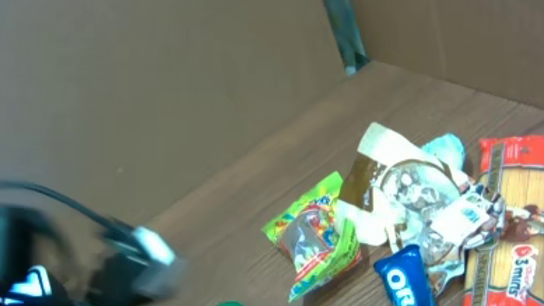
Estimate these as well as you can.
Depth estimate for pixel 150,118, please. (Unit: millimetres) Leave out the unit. 770
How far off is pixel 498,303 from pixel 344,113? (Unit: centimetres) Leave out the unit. 47.6
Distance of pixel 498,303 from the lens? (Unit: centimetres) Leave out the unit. 42.9
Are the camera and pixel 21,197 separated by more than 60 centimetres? Yes.
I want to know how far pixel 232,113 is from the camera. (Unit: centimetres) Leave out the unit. 84.2
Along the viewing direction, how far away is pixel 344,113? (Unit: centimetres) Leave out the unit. 84.7
